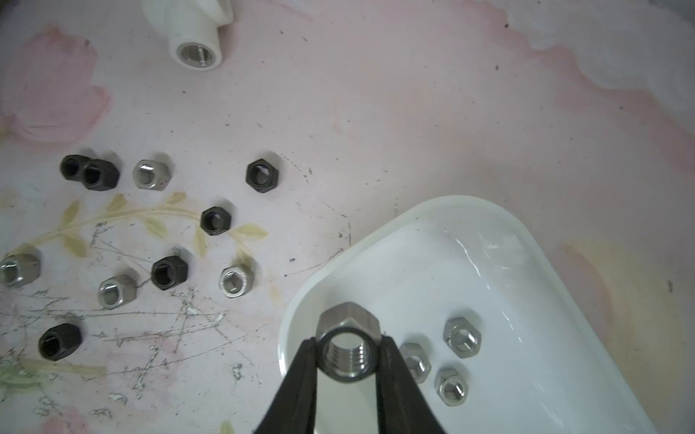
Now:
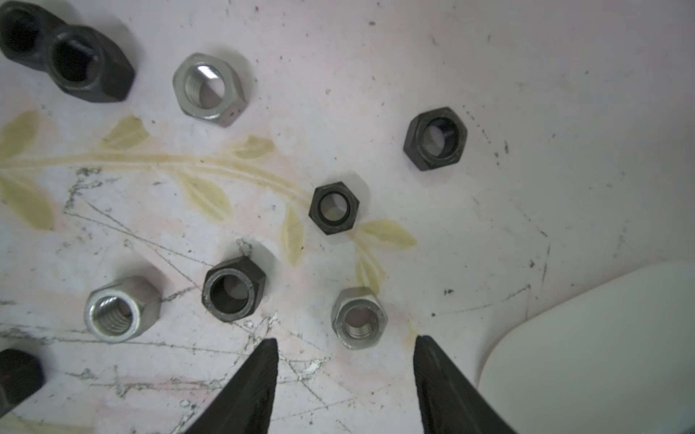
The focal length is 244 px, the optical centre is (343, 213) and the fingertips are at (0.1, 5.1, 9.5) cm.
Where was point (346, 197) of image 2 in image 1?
[219, 214]
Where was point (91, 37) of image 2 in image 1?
[97, 163]
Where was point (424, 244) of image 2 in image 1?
[273, 233]
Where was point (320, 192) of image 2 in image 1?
[204, 213]
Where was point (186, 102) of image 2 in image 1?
[138, 183]
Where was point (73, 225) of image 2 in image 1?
[94, 253]
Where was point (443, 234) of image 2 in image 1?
[283, 226]
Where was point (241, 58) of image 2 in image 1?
[166, 155]
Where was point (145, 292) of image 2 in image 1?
[126, 281]
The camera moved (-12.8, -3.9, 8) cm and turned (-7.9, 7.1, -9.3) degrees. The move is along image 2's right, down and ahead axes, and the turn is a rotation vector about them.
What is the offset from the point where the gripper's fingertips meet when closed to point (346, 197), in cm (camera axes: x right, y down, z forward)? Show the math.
In image 1: (219, 214)
Lens distortion: small
With the camera's turn undone = (219, 214) rotated by (7.9, -7.1, 9.3) degrees = (180, 154)
Disparity in x = 180 - 346 = -166 px
Pixels from centre = 180 - 343 = -163 px
Depth = (focal length × move right - pixels from centre × move ahead) / disparity = (244 × (-12.8) - (-163) × 8) / (-166) = (-3123.2 - (-1304)) / (-166) = -1819.2 / (-166) = 11.0 cm
Right of the camera = (x - centre x) × depth / focal length = (346 - 343) × 11.0 / 244 = 0.1 cm
Down from the camera = (y - centre y) × depth / focal length = (197 - 213) × 11.0 / 244 = -0.7 cm
From the fingertips = (right, down, depth) - fingertips = (0.1, -0.7, 11.0) - (0.1, 5.1, 9.5) = (0.0, -5.8, 1.5) cm
Between the fingers? no
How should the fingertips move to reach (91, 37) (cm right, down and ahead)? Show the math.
In image 1: (97, 163)
Lens distortion: small
With the camera's turn undone = (97, 163) rotated by (7.9, -7.1, 9.3) degrees = (27, 65)
Disparity in x = 27 - 91 = -64 px
Pixels from centre = 27 - 343 = -316 px
Depth = (focal length × move right - pixels from centre × move ahead) / disparity = (244 × (-12.8) - (-316) × 8) / (-64) = (-3123.2 - (-2528)) / (-64) = -595.2 / (-64) = 9.3 cm
Right of the camera ≈ -9.7 cm
Down from the camera ≈ -6.4 cm
From the fingertips = (right, down, depth) - fingertips = (-9.7, -6.4, 9.3) - (0.1, 5.1, 9.5) = (-9.8, -11.5, -0.2) cm
Between the fingers? no
